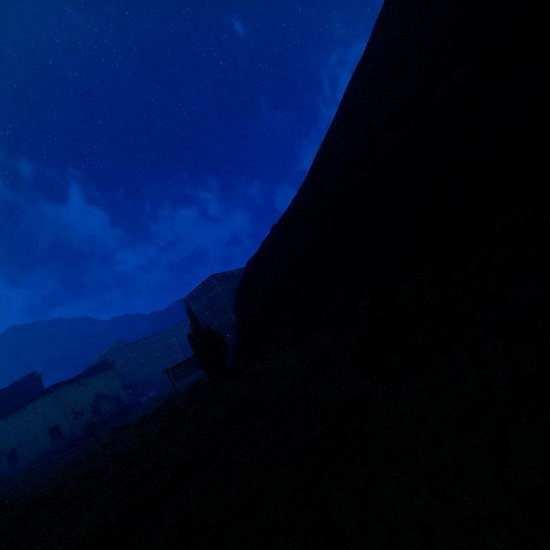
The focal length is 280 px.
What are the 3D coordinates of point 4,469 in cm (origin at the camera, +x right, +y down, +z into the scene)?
(-3124, 2250, 3178)

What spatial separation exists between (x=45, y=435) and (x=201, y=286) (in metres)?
24.5

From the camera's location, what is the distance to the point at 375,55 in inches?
503

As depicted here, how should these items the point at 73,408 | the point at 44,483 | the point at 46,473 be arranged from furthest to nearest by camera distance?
the point at 73,408
the point at 46,473
the point at 44,483

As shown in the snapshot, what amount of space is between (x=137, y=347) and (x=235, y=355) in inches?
1897

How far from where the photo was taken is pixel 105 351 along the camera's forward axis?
55812mm

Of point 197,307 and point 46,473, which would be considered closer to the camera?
point 46,473

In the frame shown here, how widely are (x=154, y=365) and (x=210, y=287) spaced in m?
28.6

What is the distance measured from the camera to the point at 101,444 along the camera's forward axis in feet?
58.0

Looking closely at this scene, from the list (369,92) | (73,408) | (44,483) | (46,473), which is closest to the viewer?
(369,92)

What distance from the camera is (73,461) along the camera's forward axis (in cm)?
1742

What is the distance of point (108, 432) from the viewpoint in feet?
81.1

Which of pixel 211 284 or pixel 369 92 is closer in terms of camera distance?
pixel 369 92

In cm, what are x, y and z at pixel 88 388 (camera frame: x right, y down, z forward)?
(-2440, 1493, 3606)

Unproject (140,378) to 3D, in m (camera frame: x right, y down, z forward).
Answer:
(-25.84, 19.90, 52.84)

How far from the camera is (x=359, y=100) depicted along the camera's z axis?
13578 millimetres

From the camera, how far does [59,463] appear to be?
20.5 metres

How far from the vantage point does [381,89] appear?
12.4 m

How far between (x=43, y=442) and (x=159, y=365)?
85.3ft

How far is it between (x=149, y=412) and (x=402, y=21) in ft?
94.5

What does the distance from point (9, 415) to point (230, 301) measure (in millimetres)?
28854

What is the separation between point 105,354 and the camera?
5619 cm
